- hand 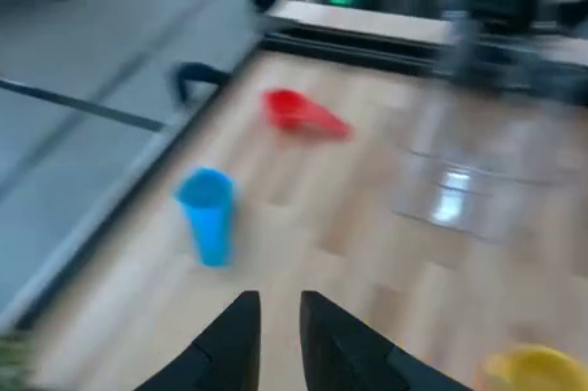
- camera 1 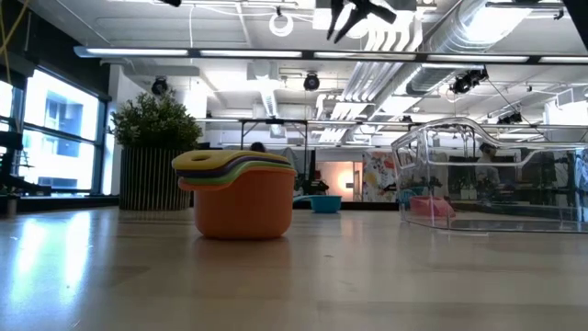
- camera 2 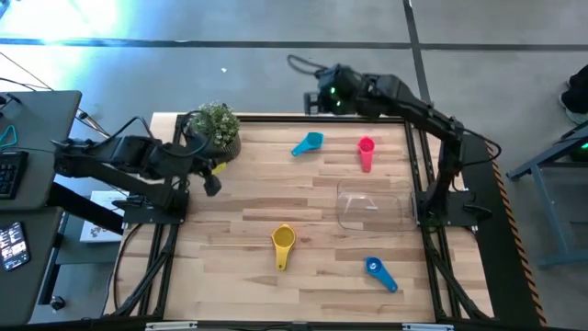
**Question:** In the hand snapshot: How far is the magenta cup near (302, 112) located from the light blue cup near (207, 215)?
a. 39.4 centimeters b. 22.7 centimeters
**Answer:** b

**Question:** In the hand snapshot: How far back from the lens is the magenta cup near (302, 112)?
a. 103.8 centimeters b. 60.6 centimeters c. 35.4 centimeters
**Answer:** b

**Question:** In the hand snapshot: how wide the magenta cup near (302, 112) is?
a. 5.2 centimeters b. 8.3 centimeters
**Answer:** a

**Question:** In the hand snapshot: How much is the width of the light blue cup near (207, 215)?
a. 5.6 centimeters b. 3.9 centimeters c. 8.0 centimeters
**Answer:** a

